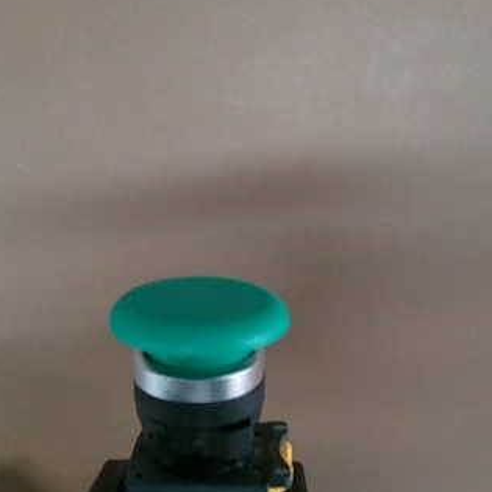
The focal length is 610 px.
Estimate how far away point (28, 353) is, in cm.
42.0
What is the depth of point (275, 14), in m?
0.349
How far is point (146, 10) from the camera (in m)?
0.356
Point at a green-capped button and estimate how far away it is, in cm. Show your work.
Pixel: (199, 324)
Edge pixels: (110, 326), (288, 326)
Apparent size = 288 − 110 = 178 px
Real size ≈ 3.7 cm
Depth = focal length × real size ÷ apparent size = 610 × 3.7 ÷ 178 = 12.7 cm
